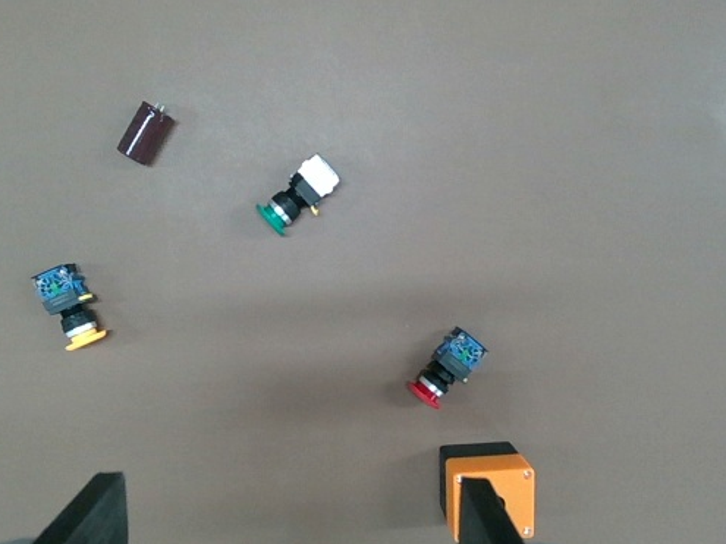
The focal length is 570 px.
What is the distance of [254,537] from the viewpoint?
1.917 feet

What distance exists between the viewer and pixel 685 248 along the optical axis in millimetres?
586

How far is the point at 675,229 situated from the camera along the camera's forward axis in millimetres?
583

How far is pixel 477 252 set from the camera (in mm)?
568

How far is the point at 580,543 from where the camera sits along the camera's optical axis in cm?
61.5

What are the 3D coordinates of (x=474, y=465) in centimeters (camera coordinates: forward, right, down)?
(54.8, 10.7, 18.7)

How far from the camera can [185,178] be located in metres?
0.54

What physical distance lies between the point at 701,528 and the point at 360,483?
14.85 inches

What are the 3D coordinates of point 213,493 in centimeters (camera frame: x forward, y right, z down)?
(57.5, -15.5, 22.9)

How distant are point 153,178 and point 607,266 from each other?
0.46m

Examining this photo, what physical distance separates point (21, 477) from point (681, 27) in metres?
0.79

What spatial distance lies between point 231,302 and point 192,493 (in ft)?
0.67

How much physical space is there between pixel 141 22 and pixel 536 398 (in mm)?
532

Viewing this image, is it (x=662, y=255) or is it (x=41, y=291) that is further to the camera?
(x=662, y=255)

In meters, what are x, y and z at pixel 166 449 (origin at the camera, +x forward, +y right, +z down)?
(0.566, -0.201, 0.181)

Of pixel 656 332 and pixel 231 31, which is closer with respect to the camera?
pixel 231 31

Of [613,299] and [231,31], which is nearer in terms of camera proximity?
[231,31]

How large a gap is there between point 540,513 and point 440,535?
0.357 feet

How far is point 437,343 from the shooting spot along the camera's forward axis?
57.6 centimetres

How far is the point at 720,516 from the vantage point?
0.62 meters

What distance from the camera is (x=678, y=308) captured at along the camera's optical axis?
0.59 m

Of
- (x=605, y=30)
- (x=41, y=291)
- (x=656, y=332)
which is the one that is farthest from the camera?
(x=656, y=332)

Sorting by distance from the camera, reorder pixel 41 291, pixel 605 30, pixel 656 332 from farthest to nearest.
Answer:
pixel 656 332 > pixel 605 30 > pixel 41 291
